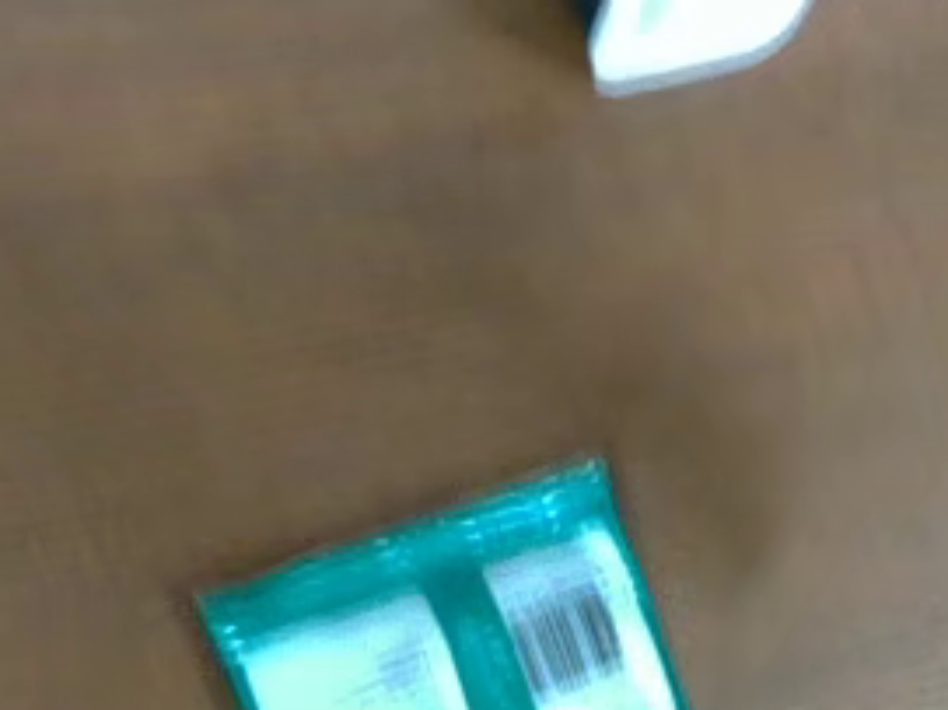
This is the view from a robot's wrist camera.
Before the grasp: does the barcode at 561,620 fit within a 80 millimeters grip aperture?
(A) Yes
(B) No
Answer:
A
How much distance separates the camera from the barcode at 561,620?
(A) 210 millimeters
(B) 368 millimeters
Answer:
B
